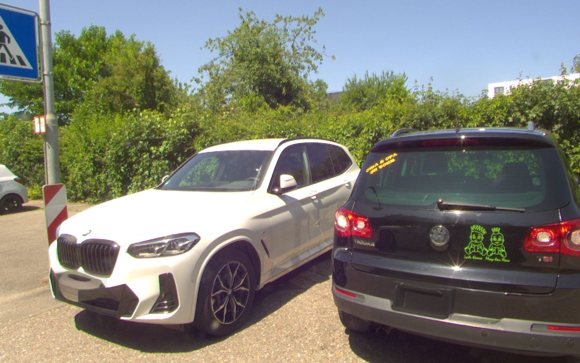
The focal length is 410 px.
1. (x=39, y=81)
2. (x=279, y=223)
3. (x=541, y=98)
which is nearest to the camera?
(x=279, y=223)

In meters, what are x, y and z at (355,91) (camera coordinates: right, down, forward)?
(4.39, -5.76, 27.37)

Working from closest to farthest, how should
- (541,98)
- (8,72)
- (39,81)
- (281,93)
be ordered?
(8,72), (39,81), (541,98), (281,93)

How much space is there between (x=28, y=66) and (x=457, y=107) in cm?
678

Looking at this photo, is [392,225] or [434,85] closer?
[392,225]

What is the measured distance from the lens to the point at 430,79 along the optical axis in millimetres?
7798

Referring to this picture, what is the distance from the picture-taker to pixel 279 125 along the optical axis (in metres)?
9.62

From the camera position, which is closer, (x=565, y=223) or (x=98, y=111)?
(x=565, y=223)

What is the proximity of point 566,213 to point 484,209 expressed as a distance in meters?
0.44

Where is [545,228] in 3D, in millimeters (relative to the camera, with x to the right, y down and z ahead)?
(1361, 238, 2226)

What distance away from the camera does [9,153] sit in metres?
14.6

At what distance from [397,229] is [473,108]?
6272 mm

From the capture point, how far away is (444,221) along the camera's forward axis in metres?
2.44

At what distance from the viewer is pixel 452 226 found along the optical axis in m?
2.45

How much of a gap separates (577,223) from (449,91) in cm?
595

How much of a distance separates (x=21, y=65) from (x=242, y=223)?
3318 mm

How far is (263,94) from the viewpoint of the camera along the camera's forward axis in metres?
15.7

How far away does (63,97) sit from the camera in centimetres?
2549

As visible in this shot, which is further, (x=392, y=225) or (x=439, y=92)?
(x=439, y=92)

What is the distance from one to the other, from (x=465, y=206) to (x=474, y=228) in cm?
13

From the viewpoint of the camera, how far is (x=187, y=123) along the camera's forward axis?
10973 mm

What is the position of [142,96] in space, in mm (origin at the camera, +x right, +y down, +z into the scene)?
(-5973, -3284, 16274)

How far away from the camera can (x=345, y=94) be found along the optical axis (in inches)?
1135
